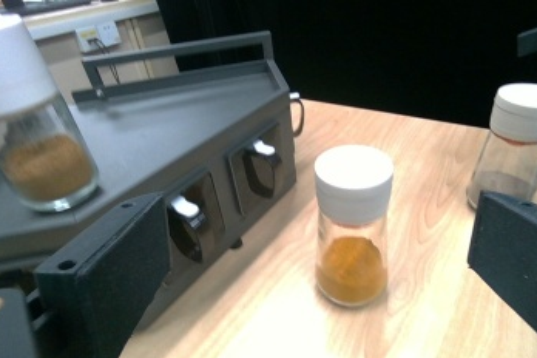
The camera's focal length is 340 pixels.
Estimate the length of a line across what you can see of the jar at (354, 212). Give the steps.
Actual span ≈ 15.0 cm
Edge pixels: (354, 145), (354, 306)
Span in the image = 306 - 145 = 161 px
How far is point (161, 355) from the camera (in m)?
0.309
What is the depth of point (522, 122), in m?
0.320
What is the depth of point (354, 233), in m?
0.278
